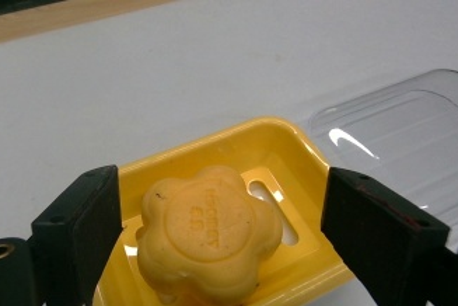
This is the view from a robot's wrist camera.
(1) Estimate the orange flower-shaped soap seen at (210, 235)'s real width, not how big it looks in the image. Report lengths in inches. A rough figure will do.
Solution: 2 in.
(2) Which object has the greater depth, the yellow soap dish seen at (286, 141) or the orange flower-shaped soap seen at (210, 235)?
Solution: The yellow soap dish.
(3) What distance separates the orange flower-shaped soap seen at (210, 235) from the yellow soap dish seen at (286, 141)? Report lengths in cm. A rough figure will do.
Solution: 8 cm.
